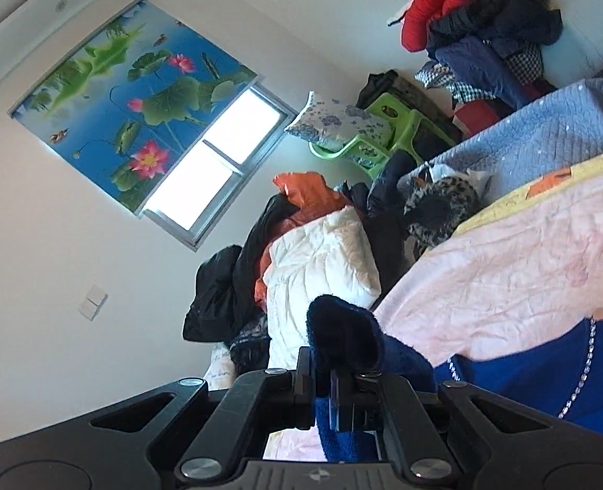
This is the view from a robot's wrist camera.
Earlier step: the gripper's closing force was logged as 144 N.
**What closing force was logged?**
144 N

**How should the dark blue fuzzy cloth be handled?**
Grip a thick fold firmly and lift slowly so that it doesn't slip or snag.

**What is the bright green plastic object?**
It looks like a plastic chair with things piled on it.

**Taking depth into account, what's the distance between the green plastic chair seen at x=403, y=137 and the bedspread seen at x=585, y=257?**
182 cm

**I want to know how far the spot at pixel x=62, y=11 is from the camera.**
Its depth is about 186 cm.

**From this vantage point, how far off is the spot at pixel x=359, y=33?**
Close to 222 cm.

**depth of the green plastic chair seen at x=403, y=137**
Its depth is about 203 cm.

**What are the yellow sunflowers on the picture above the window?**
They're pink flowers, not yellow sunflowers.

